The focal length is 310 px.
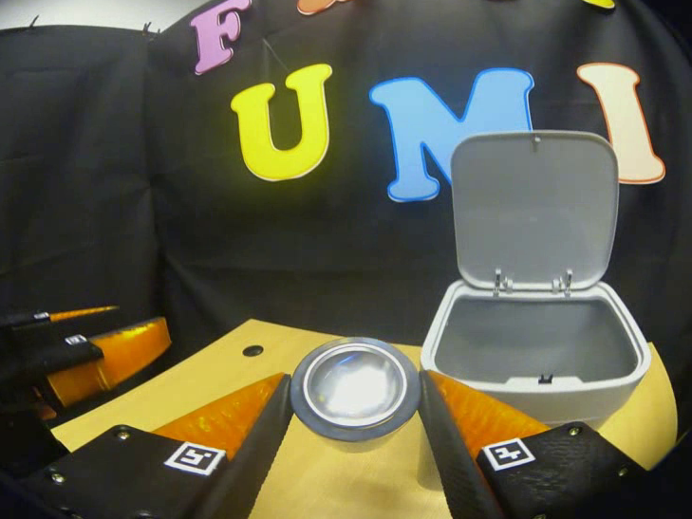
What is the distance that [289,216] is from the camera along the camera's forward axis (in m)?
0.705

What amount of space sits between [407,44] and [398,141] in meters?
0.259

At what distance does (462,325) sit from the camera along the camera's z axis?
0.356 metres

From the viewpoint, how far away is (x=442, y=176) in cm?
55.2

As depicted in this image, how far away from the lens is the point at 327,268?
71.6 cm

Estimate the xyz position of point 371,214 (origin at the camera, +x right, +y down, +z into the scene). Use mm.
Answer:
(54, -107, 635)

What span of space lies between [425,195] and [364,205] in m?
0.132

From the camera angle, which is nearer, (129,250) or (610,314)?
(610,314)

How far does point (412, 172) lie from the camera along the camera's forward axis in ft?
1.880

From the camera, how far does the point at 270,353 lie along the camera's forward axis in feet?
2.142

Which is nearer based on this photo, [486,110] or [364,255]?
[486,110]

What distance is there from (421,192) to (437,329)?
0.393 m

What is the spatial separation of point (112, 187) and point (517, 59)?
3.786 feet

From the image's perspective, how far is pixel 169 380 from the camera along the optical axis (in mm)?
529

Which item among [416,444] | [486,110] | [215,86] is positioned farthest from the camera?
[215,86]

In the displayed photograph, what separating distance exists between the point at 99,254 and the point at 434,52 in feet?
3.617

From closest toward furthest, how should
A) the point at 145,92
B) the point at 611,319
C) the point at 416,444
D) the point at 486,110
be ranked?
the point at 611,319, the point at 416,444, the point at 486,110, the point at 145,92

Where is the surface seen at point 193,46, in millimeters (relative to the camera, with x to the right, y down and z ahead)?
(-493, -743, 627)

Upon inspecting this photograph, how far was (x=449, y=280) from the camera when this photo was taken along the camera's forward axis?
614 mm

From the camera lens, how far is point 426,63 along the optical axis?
477mm

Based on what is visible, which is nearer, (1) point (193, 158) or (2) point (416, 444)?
(2) point (416, 444)

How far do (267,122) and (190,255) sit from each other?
1.730 ft

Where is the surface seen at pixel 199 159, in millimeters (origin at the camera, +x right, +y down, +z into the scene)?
(-419, -316, 748)
